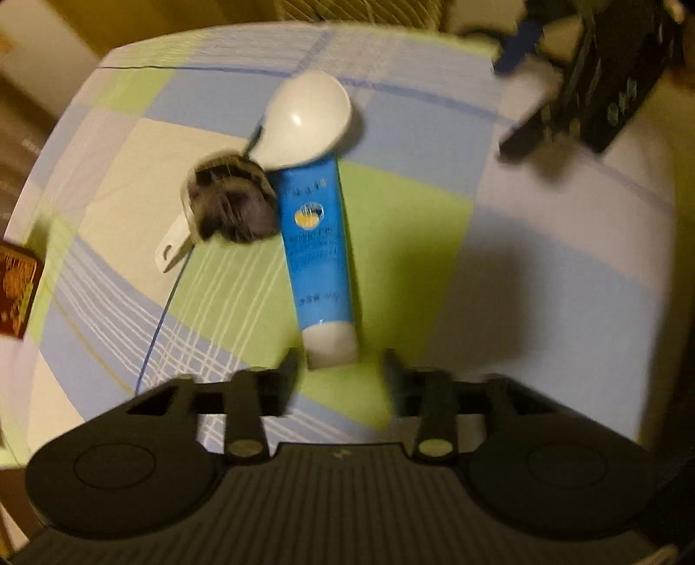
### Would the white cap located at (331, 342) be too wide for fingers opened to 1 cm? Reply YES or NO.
YES

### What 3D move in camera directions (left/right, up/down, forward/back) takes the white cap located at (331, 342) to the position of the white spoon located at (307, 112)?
2 cm to the left; 14 cm up; 4 cm forward

